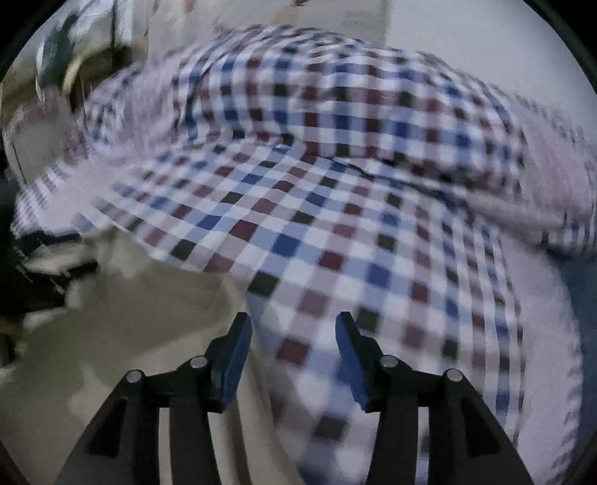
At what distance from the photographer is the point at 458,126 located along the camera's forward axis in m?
0.225

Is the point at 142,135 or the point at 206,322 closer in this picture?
the point at 206,322

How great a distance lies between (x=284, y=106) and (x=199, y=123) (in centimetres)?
17.2

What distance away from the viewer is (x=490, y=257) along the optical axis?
27.1 centimetres

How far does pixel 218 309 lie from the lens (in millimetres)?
193

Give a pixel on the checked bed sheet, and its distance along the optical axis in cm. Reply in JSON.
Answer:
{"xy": [335, 243], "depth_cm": 24.6}

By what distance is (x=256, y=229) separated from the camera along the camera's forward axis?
0.252 m

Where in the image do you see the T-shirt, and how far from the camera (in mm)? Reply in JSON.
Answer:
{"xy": [130, 354], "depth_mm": 156}

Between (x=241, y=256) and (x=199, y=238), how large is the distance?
58 mm

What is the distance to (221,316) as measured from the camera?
19.0cm

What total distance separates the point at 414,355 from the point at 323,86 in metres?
0.362

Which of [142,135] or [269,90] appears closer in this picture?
[269,90]

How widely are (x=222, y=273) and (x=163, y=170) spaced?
26.0 cm

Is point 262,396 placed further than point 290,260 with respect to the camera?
No

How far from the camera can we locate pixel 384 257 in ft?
0.774

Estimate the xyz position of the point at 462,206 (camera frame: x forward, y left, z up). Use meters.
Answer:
(0.294, -0.273, 0.084)

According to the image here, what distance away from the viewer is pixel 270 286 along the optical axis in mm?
211

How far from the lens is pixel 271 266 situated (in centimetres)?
22.4

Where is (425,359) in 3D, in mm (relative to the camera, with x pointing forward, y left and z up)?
(174, -123, -95)
